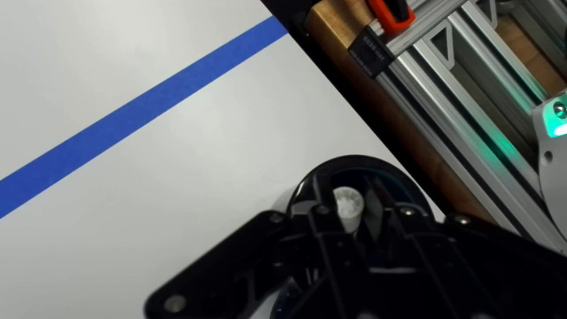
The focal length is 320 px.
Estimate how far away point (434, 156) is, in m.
0.311
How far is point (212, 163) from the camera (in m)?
0.276
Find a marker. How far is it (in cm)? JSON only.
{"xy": [350, 204], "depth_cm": 16.6}
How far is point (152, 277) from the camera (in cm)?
24.5
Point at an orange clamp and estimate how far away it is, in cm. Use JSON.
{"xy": [392, 20], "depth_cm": 27.0}
